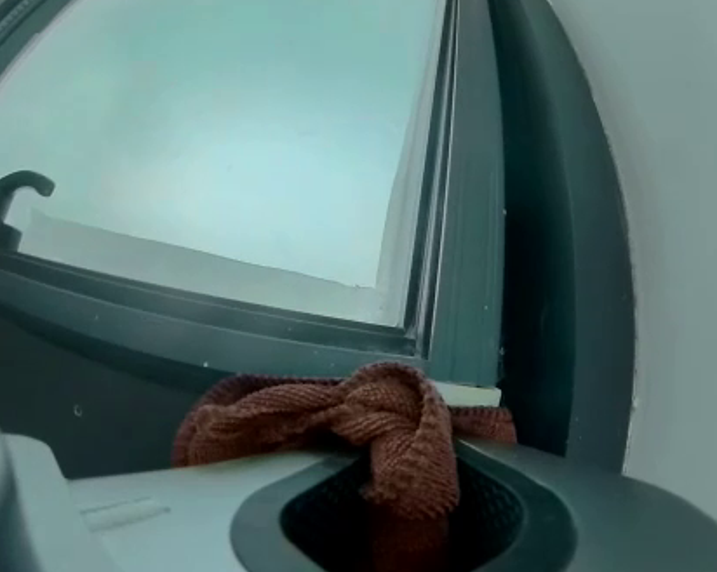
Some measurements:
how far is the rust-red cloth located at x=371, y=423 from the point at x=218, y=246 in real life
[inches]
Approximately 6.7 inches
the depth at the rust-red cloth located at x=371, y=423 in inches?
Approximately 2.4 inches
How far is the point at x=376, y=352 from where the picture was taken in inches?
Approximately 4.2 inches
